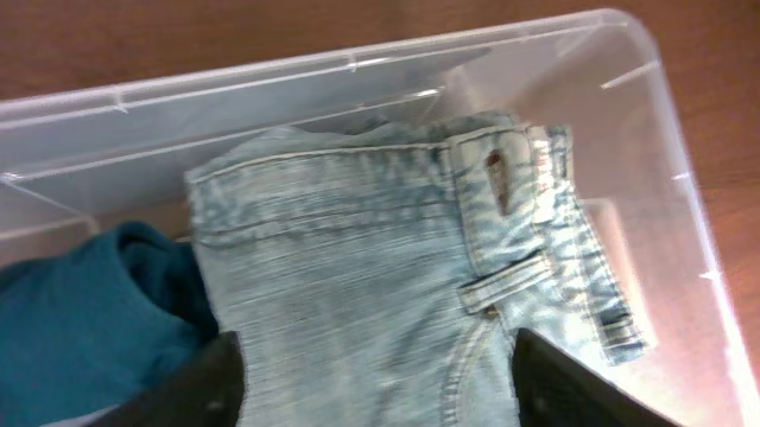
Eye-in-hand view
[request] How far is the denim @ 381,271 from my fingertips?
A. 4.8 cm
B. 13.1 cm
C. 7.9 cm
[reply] C.
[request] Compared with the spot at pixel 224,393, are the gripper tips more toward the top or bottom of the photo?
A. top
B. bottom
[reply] A.
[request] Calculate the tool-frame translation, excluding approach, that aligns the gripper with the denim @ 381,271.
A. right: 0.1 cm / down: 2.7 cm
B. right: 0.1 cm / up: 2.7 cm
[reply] A.
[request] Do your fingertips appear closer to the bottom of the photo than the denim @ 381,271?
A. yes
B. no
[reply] A.
